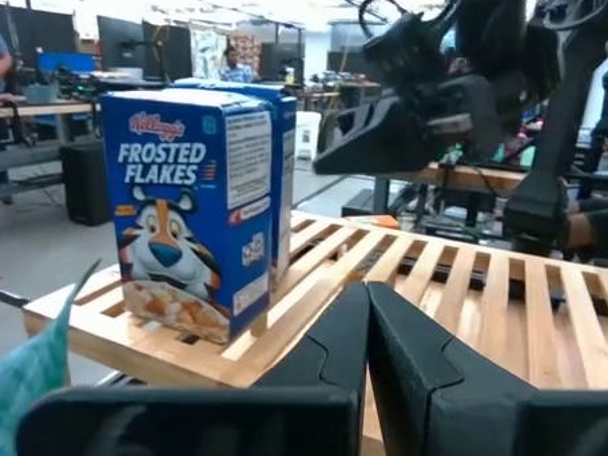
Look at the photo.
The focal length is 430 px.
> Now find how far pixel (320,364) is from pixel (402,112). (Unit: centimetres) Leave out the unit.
29.6
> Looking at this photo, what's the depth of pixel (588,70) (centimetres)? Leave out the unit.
54.0
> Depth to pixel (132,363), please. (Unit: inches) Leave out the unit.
9.0
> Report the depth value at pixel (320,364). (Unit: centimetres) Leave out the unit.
6.4
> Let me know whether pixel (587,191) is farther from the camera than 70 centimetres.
Yes
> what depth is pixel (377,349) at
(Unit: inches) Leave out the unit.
3.3
